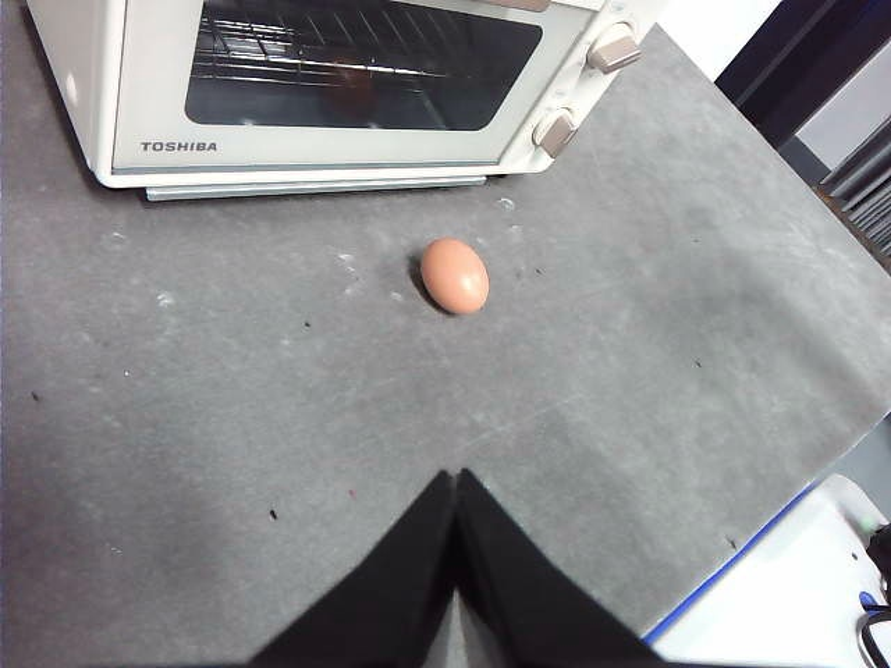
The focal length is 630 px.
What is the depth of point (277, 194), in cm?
44.5
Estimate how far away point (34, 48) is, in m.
0.420
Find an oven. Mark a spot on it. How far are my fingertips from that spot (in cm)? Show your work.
Where the fingertips would meet: at (461, 486), depth: about 12.3 cm
Oven: at (155, 84), depth: about 31.2 cm
Forward = object depth - fingertip depth = 31.2 - 12.3 = 18.9 cm
Right of the fingertips: about -14.9 cm
Down from the fingertips: about -15.3 cm
Straight-line distance = sqrt(forward^2 + right^2 + down^2) = sqrt(18.9^2 + (-14.9)^2 + (-15.3)^2) = 28.5 cm
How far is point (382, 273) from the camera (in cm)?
44.8
